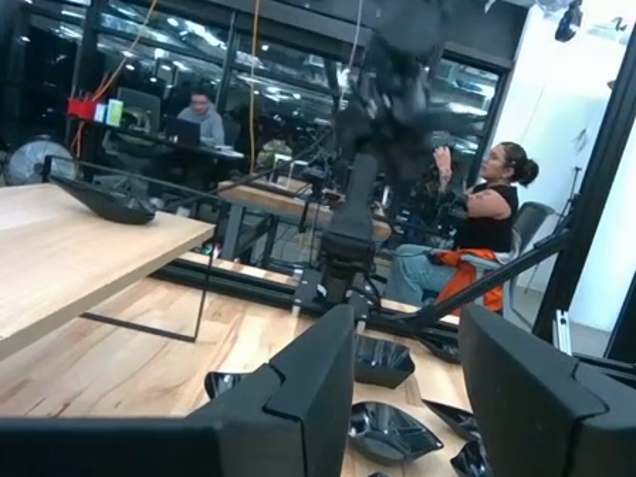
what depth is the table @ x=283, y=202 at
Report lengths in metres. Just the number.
2.06

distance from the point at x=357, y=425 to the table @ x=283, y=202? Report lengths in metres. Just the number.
1.67

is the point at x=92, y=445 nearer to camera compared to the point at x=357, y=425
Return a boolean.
true

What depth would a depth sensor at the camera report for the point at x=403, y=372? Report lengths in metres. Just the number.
0.55

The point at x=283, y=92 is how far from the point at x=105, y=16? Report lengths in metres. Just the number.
1.52

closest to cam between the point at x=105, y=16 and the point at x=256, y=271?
point at x=256, y=271

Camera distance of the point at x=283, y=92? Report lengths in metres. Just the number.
3.82

